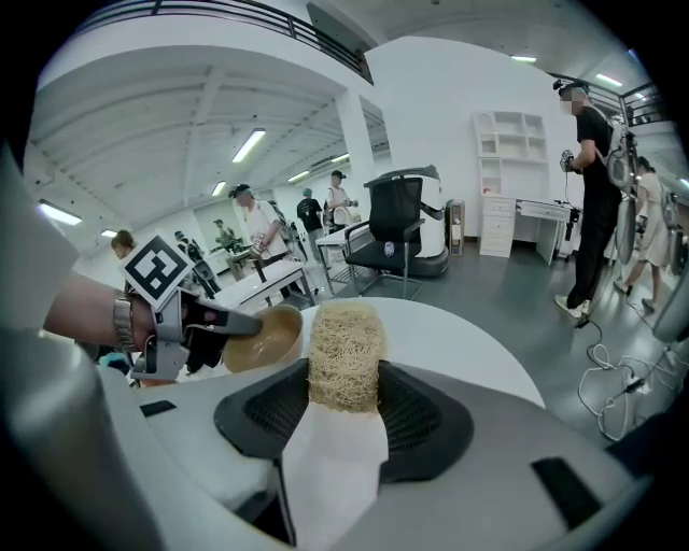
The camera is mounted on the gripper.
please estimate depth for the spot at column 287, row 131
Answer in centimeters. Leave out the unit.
247.3
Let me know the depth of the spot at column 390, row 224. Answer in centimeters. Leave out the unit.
132.8
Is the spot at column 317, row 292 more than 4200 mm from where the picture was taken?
No.
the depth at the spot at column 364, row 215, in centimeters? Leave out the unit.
212.1
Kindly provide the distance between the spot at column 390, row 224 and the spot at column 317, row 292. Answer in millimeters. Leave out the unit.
1278
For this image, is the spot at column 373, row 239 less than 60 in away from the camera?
No.
